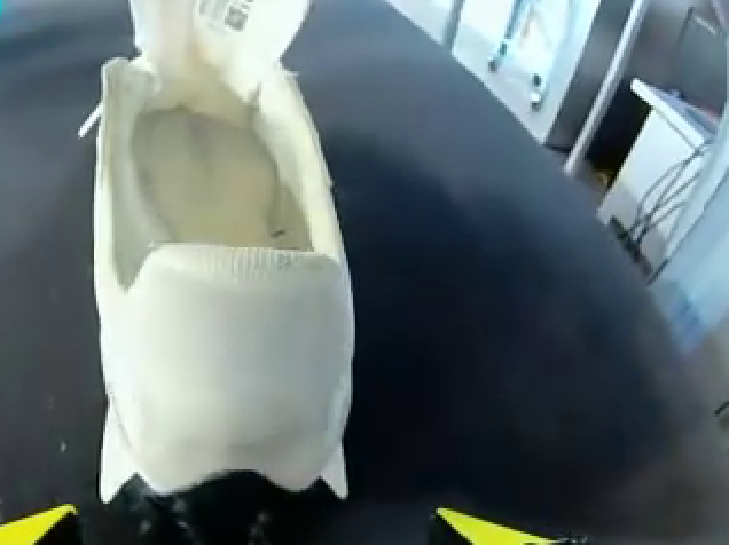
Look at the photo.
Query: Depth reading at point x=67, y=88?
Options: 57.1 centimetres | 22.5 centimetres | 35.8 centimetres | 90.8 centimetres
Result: 35.8 centimetres
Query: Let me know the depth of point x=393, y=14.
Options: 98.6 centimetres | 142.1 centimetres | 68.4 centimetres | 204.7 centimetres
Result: 68.4 centimetres
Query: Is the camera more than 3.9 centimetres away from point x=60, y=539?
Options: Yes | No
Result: Yes
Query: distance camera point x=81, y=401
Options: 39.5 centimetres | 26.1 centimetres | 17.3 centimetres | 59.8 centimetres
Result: 17.3 centimetres
